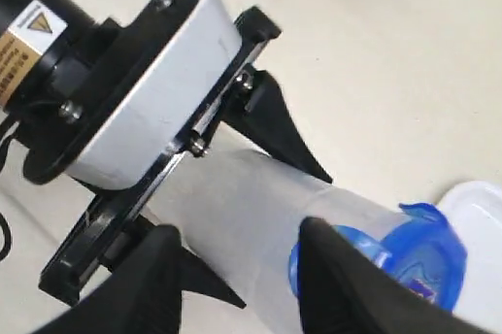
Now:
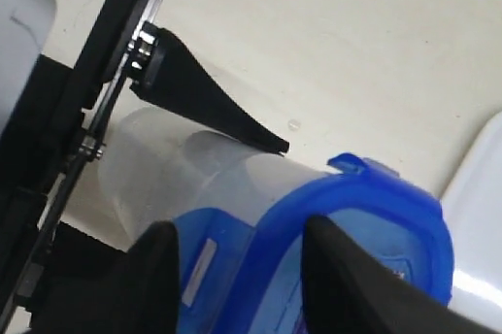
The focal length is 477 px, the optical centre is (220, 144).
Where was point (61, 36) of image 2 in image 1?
hidden
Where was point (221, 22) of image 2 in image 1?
hidden
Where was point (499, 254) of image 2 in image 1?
hidden
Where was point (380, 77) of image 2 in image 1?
[352, 152]
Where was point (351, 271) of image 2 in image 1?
on the gripper
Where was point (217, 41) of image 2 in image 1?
hidden
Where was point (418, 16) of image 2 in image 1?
[385, 115]
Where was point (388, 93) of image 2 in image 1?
[357, 165]
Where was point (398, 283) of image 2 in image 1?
on the gripper
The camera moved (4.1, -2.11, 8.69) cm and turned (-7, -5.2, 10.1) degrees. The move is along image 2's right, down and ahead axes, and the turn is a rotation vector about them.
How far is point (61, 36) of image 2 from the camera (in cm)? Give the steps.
In image 1: hidden, so can't triangulate
Estimated depth ≈ 29.0 cm
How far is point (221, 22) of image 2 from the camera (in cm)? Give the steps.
In image 1: hidden, so can't triangulate
Estimated depth ≈ 28.6 cm
